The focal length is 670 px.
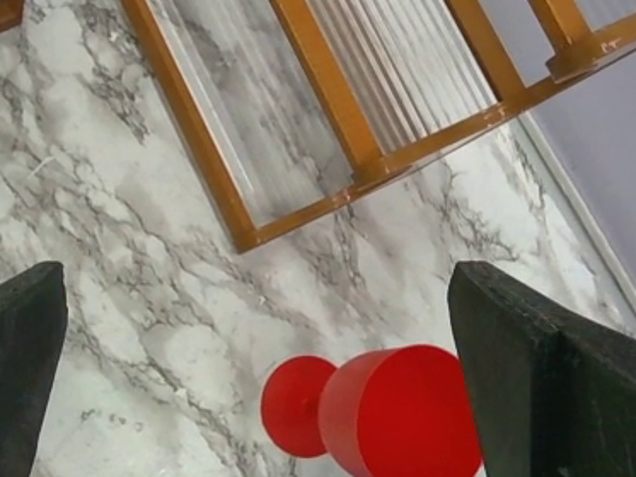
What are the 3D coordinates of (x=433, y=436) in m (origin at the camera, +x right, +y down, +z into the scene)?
(0.063, 0.108, 0.379)

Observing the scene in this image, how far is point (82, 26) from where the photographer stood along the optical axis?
19.98 inches

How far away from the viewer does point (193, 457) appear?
0.48 metres

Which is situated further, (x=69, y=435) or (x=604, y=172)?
(x=604, y=172)

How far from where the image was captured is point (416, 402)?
376mm

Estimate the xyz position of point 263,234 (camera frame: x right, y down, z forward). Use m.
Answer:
(-0.040, -0.004, 0.493)

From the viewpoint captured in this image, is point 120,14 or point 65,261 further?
point 120,14

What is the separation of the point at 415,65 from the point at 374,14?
58 mm

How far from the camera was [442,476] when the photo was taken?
0.37 m

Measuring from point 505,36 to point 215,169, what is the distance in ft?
0.79

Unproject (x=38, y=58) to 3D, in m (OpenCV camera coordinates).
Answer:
(-0.212, -0.136, 0.489)

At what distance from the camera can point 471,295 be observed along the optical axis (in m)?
0.14

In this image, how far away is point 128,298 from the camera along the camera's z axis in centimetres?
48.4

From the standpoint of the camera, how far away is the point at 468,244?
60.5cm

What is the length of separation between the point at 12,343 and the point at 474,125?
13.22 inches

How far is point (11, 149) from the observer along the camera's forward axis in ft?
1.54

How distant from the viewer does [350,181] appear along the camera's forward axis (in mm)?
570

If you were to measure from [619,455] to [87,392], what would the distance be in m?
0.43

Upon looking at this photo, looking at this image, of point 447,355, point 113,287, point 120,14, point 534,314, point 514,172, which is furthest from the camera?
point 514,172

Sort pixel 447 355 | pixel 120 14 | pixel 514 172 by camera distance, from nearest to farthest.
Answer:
1. pixel 447 355
2. pixel 120 14
3. pixel 514 172

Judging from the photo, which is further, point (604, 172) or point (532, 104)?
point (604, 172)

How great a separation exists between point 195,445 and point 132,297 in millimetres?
114

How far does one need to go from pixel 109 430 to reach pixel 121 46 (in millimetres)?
288
